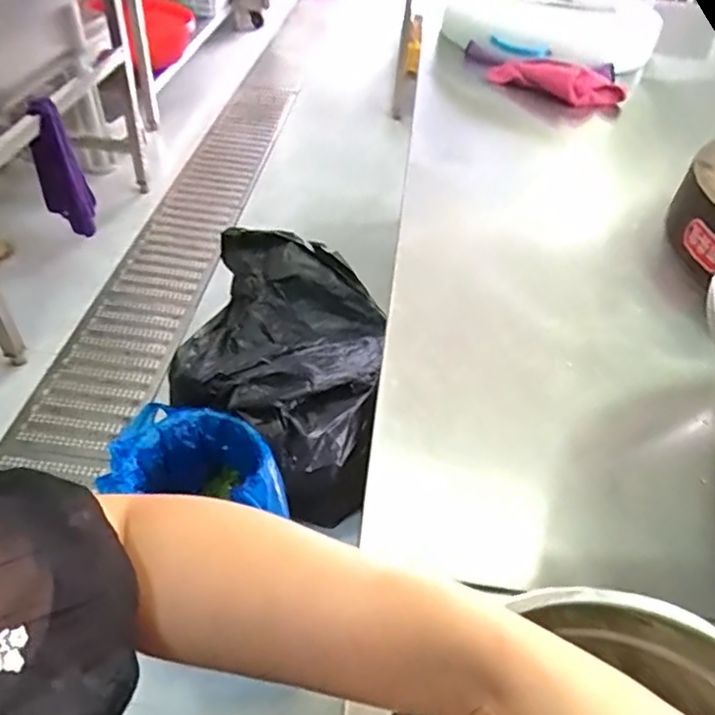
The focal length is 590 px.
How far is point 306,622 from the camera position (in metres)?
0.27

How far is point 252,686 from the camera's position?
0.96 metres

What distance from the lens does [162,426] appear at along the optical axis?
1.13m

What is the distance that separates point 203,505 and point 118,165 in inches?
83.90

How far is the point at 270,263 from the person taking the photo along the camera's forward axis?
54.08 inches

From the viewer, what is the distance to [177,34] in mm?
2432

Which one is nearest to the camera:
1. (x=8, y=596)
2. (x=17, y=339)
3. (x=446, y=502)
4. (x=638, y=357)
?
(x=8, y=596)

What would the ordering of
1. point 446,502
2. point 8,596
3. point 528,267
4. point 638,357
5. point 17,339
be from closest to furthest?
1. point 8,596
2. point 446,502
3. point 638,357
4. point 528,267
5. point 17,339

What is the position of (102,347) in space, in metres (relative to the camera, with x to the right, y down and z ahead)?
(-0.689, -0.027, 1.589)

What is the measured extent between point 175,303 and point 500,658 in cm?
167.5

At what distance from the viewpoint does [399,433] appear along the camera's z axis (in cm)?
49.3

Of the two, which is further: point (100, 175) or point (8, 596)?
point (100, 175)

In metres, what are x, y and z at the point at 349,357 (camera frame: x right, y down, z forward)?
(-0.017, -0.001, 1.273)

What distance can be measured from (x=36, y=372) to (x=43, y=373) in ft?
0.05

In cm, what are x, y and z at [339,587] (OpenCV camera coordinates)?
(-0.8, 10.3, 26.3)

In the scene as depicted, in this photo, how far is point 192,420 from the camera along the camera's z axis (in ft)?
3.76

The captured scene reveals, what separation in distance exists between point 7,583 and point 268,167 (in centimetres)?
228.4

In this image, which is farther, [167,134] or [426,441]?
[167,134]

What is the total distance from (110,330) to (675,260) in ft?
4.65

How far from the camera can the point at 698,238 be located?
0.68 m

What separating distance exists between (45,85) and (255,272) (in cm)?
77.8

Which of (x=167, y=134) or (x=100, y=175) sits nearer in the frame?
(x=100, y=175)

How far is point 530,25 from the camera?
4.393 ft
